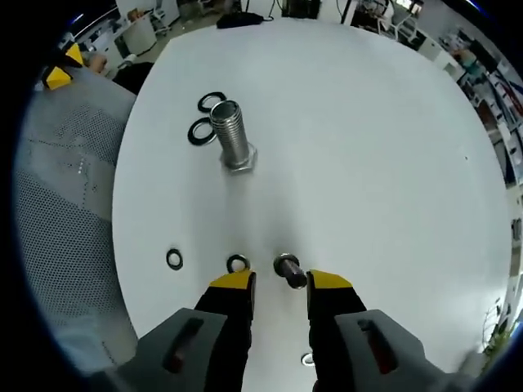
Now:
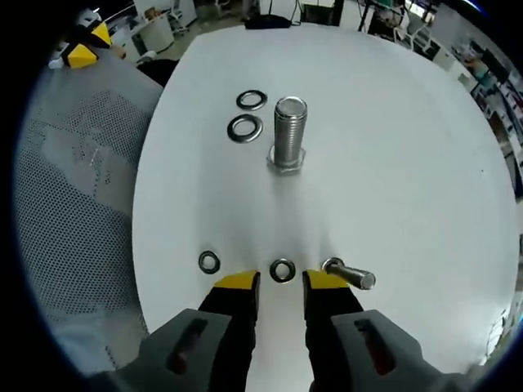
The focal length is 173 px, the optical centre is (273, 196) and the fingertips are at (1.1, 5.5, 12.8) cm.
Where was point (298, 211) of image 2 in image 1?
[252, 209]
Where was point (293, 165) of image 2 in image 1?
[243, 164]
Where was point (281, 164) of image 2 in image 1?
[232, 164]
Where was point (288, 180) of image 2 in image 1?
[240, 180]
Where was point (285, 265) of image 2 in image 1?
[239, 260]
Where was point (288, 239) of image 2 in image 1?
[244, 236]
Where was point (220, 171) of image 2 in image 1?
[180, 174]
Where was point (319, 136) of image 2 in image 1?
[284, 132]
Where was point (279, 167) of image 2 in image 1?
[230, 167]
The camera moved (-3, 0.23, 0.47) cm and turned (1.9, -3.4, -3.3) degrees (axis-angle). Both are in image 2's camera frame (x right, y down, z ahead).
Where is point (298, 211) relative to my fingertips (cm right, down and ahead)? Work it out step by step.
In image 1: (252, 209)
Lens distortion: small
With the camera's turn undone = (252, 209) rotated by (-1.9, 3.4, 3.3) degrees = (261, 214)
Shift in x = 261 - 298 = -37 px
Pixels from centre = 261 - 273 = -12 px
Depth = (focal length · move right - pixels from centre · move ahead) / shift = (173 · (-3) - (-12) · 0.47) / (-37) = (-519 - (-5.64)) / (-37) = -513.36 / (-37) = 13.9 cm
Right of the camera = (x - centre x) · depth / focal length = (298 - 273) · 13.9 / 173 = 2.0 cm
Down from the camera = (y - centre y) · depth / focal length = (211 - 196) · 13.9 / 173 = 1.2 cm
From the fingertips = (right, down, depth) - fingertips = (2.0, 1.2, 13.9) - (1.1, 5.5, 12.8) = (0.9, -4.3, 1.1) cm
Between the fingers? no
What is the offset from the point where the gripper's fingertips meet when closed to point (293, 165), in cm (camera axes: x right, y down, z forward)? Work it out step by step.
In image 1: (243, 164)
Lens distortion: small
With the camera's turn undone = (243, 164) rotated by (-1.9, 3.4, 3.3) degrees = (255, 169)
Shift in x = 255 - 293 = -38 px
Pixels from centre = 255 - 273 = -18 px
Depth = (focal length · move right - pixels from centre · move ahead) / shift = (173 · (-3) - (-18) · 0.47) / (-38) = (-519 - (-8.46)) / (-38) = -510.54 / (-38) = 13.4 cm
Right of the camera = (x - centre x) · depth / focal length = (293 - 273) · 13.4 / 173 = 1.5 cm
Down from the camera = (y - centre y) · depth / focal length = (165 - 196) · 13.4 / 173 = -2.4 cm
From the fingertips = (right, down, depth) - fingertips = (1.5, -2.4, 13.4) - (1.1, 5.5, 12.8) = (0.4, -7.9, 0.6) cm
Between the fingers? no
